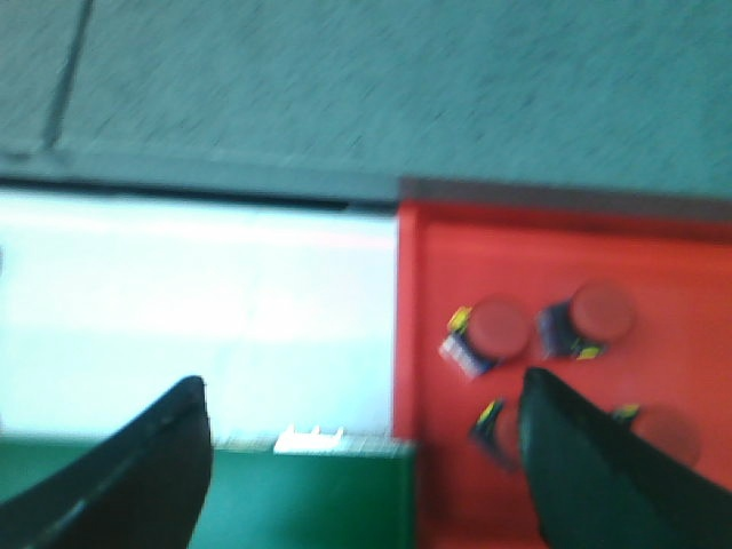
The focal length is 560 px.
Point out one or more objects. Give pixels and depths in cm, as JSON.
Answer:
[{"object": "belt", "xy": [286, 502], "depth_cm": 30.2}]

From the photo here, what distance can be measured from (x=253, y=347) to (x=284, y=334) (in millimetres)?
23

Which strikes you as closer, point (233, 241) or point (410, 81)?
point (410, 81)

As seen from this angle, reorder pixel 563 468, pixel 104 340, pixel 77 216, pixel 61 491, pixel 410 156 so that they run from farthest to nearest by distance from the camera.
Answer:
pixel 77 216 > pixel 104 340 > pixel 410 156 > pixel 563 468 > pixel 61 491

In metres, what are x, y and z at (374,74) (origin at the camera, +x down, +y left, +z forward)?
(-0.119, -0.008, 0.360)

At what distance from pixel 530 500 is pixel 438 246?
0.597 ft

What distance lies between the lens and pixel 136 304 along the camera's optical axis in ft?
1.320

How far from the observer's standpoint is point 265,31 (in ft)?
1.207

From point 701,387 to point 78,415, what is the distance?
422mm

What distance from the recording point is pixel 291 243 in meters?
0.423

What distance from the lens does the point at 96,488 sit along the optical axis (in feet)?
0.241

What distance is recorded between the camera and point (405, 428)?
0.347 meters

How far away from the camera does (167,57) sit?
1.176 ft

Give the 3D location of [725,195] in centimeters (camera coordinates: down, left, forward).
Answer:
(-4.0, -21.8, 34.1)

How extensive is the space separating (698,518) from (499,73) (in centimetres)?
33.7

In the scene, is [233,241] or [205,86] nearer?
[205,86]

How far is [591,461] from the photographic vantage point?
8.3 cm

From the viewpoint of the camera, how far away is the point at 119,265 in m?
0.412
